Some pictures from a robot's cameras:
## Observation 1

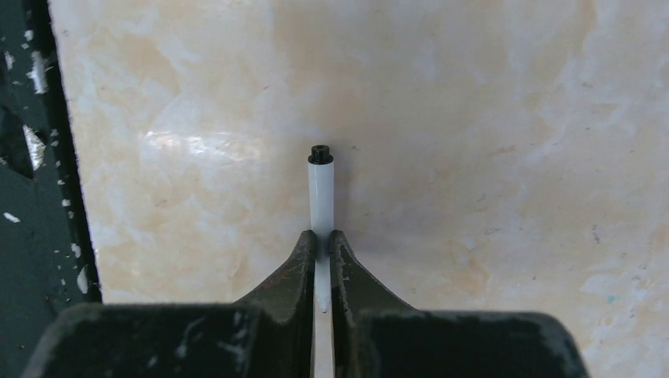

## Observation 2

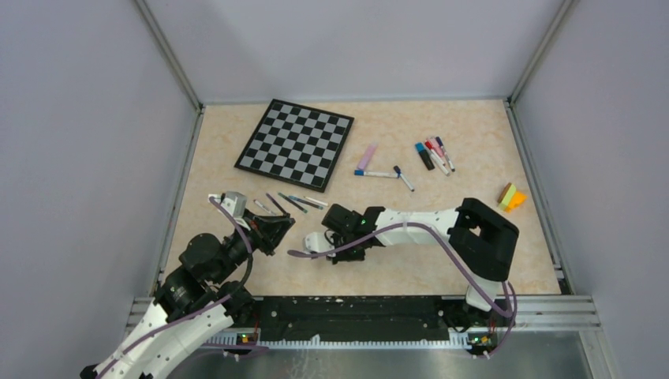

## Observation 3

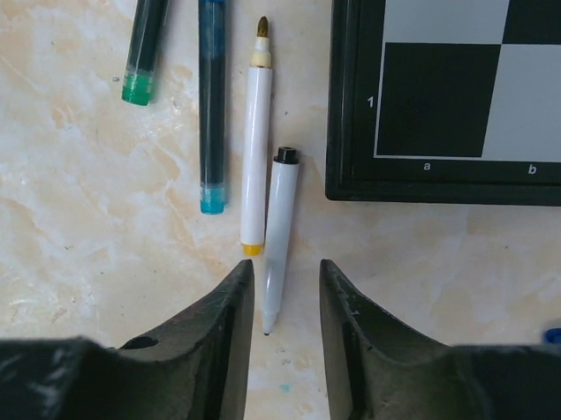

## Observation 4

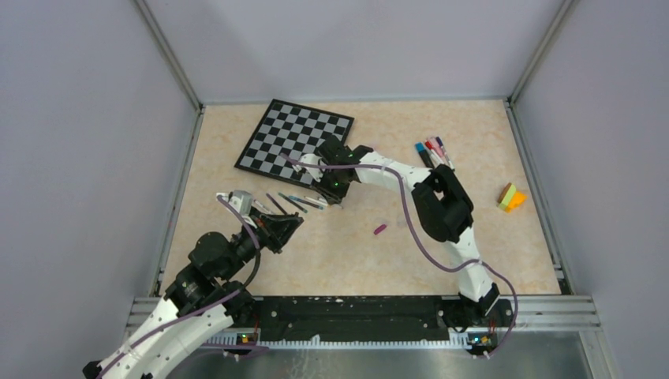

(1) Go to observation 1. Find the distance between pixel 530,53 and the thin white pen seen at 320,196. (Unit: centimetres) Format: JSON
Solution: {"answer_cm": 9.4}
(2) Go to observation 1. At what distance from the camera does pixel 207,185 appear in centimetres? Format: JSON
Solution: {"answer_cm": 14.0}
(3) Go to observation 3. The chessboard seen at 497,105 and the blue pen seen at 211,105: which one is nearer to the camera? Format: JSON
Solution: {"answer": "chessboard"}
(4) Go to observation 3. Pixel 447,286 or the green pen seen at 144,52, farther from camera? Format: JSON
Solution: {"answer": "pixel 447,286"}
